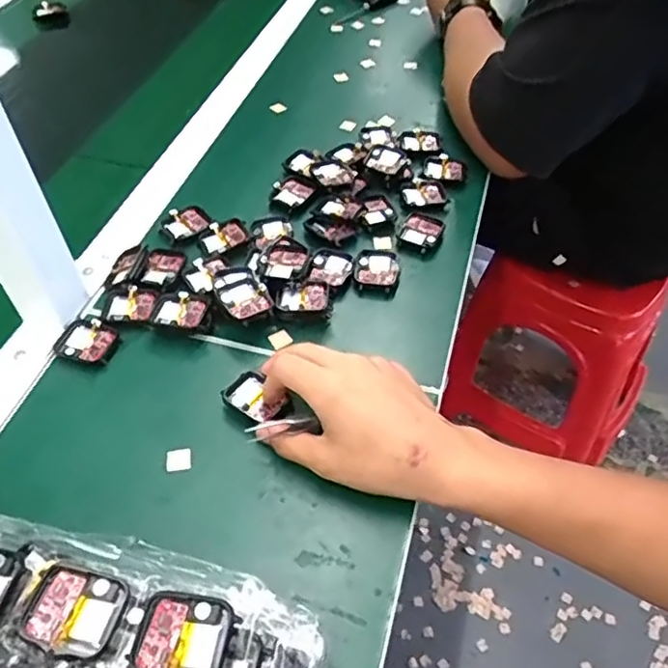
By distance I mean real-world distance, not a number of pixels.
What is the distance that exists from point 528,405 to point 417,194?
0.873 metres

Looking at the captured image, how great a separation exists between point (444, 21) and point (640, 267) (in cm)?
51.2

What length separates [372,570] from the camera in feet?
1.252

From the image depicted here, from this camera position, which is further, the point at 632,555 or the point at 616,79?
the point at 616,79

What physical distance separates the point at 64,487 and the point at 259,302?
191mm

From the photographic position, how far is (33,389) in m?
0.464

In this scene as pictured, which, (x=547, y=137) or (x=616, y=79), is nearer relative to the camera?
(x=616, y=79)

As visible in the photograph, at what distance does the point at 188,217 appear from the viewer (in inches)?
22.79

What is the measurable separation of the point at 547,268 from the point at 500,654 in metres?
0.627

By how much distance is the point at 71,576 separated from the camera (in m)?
0.299

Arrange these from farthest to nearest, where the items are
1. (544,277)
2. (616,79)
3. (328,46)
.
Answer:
(544,277) > (328,46) > (616,79)

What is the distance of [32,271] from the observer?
455 millimetres

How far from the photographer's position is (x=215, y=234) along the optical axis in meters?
0.565

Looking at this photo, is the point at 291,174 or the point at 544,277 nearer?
the point at 291,174

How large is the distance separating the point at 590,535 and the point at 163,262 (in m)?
0.391

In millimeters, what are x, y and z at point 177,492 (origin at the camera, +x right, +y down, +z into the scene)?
(-104, 105, 412)

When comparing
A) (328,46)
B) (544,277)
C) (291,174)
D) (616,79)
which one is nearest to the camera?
(291,174)

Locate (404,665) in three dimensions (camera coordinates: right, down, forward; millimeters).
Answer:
(113, 530, 993)

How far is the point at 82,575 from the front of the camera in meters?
0.299

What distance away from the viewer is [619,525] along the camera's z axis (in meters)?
0.379

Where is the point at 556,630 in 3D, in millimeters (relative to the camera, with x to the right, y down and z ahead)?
(367, 490, 1025)

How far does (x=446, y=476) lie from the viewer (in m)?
0.379

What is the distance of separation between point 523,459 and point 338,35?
2.156 ft
